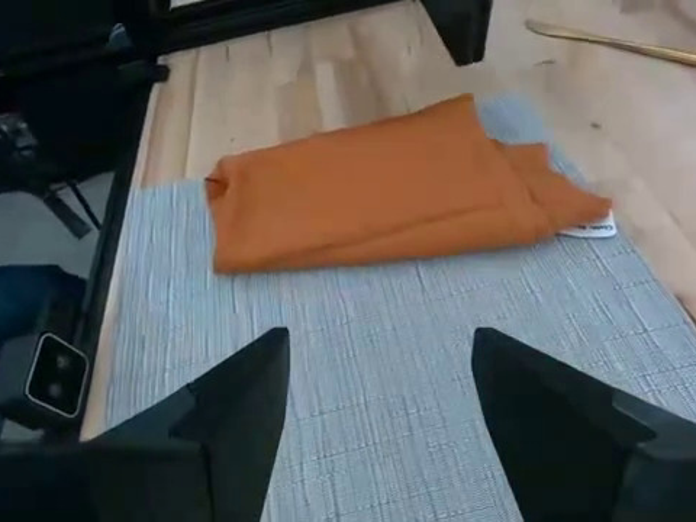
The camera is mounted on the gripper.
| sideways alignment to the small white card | right by 17 cm |
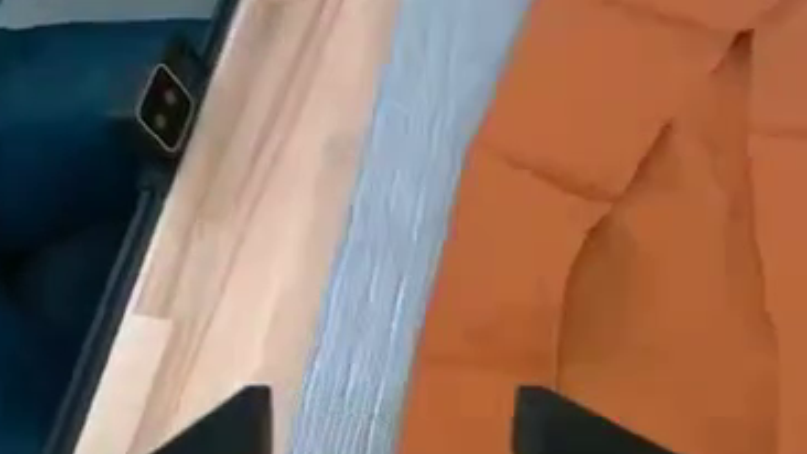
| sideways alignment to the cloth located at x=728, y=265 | right by 17 cm |
